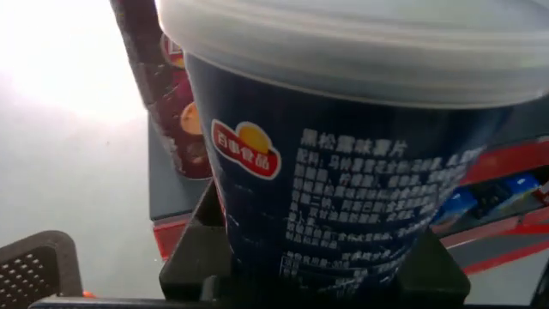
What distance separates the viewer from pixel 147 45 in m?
0.18

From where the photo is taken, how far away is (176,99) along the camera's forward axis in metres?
0.22

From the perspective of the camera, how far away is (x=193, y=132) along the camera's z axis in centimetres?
24.4

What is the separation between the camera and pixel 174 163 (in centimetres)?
27.5

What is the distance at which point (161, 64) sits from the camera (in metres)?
0.20

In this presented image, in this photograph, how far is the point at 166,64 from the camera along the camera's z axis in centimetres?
19.5

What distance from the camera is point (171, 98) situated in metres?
0.21

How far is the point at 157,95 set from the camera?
211mm
